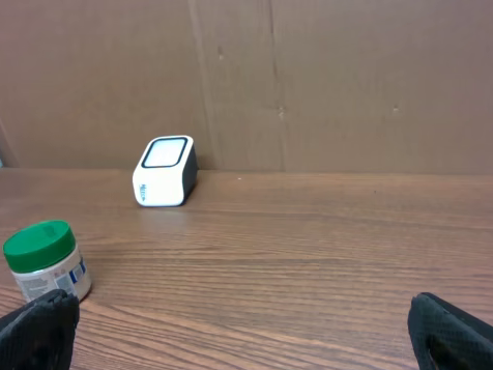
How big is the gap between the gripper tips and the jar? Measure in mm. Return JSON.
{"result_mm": 324}

